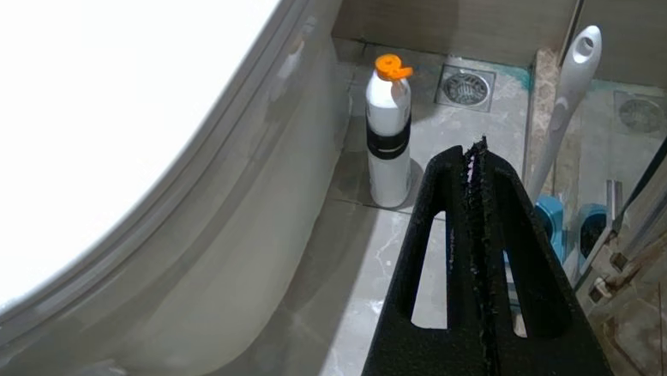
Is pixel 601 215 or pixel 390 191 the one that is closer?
pixel 601 215

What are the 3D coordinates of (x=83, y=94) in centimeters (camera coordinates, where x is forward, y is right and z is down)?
(41.4, -17.3, -6.6)

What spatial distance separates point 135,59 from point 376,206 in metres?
0.484

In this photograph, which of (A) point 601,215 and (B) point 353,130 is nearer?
(A) point 601,215

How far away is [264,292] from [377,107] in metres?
0.272

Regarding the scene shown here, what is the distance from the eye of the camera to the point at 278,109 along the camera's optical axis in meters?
0.512

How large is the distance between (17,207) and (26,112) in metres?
0.076

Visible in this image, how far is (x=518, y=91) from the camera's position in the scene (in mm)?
974

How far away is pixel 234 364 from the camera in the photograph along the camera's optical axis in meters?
0.733

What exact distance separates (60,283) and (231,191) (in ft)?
0.524

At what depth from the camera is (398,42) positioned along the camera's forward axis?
3.375 ft

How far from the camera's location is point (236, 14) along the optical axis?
45.5cm

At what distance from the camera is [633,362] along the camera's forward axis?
65.4 cm

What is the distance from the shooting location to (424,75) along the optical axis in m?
0.995

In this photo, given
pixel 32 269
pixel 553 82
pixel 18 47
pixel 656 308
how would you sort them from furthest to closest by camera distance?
1. pixel 553 82
2. pixel 656 308
3. pixel 18 47
4. pixel 32 269

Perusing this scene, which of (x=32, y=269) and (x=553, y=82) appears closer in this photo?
(x=32, y=269)

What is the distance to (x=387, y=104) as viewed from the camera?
662 millimetres

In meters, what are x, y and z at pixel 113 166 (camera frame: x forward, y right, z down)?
(0.380, -0.141, -0.014)

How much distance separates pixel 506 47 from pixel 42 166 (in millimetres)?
811

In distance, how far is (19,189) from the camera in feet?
1.228

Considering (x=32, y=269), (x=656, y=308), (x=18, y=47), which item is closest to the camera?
(x=32, y=269)

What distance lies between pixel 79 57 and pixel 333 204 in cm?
47.2

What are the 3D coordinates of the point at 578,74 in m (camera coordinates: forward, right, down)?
(0.432, 0.201, -0.094)
